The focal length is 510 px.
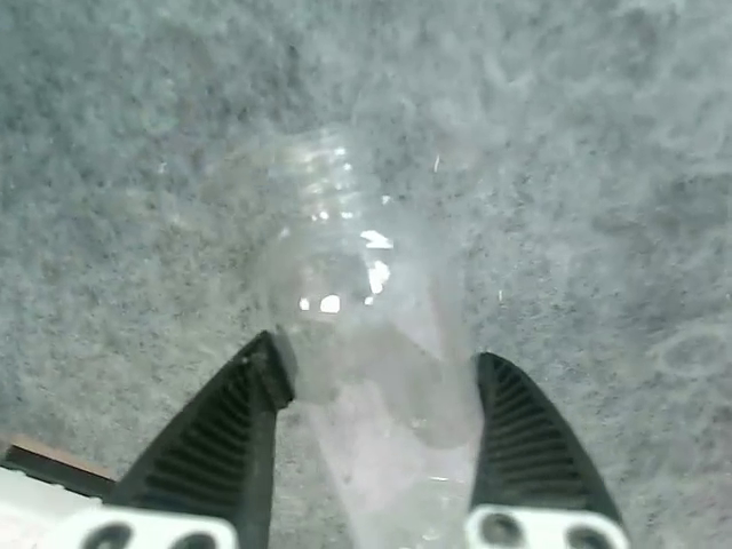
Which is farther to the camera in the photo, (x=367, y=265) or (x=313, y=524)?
(x=313, y=524)

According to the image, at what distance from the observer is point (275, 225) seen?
0.145 m

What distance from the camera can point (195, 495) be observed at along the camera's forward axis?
0.082 metres

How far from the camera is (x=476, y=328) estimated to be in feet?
0.507

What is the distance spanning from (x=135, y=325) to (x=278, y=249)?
0.195ft

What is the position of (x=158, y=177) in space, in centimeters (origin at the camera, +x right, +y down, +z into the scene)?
(-6.0, -2.7, 14.1)

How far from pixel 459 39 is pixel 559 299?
0.077 m

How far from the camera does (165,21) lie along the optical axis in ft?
0.404

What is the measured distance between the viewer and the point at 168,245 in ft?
0.497

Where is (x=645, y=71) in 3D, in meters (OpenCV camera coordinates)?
(0.064, -0.049, 0.124)

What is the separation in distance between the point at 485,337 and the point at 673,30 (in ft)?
0.303

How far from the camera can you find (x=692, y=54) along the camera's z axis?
12.2cm

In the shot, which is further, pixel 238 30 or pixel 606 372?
pixel 606 372

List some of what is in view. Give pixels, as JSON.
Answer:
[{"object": "clear uncapped bottle", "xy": [344, 229]}]

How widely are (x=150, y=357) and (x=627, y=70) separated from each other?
0.163 metres

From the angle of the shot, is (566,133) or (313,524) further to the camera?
(313,524)

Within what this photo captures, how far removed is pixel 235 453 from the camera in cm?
9.5

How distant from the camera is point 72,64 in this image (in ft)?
0.423
